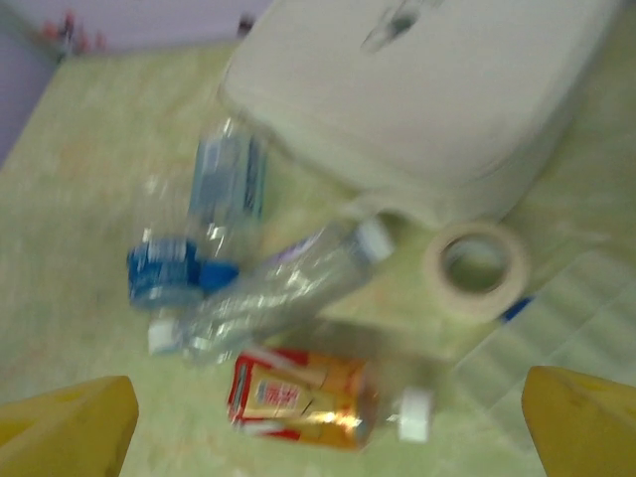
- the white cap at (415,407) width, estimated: 19 millimeters.
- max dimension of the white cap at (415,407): 31 millimeters.
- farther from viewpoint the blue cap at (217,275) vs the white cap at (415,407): The blue cap.
